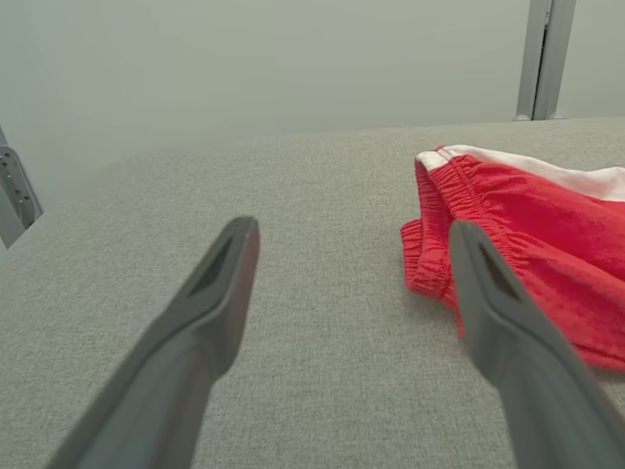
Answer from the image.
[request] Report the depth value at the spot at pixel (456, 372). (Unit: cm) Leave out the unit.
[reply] 24.4
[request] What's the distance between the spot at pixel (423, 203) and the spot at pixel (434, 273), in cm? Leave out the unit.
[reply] 5.4
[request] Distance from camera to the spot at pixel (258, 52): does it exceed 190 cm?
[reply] No.
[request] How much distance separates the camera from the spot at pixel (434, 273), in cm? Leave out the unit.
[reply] 25.2
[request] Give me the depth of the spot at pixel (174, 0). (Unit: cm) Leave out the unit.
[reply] 77.5
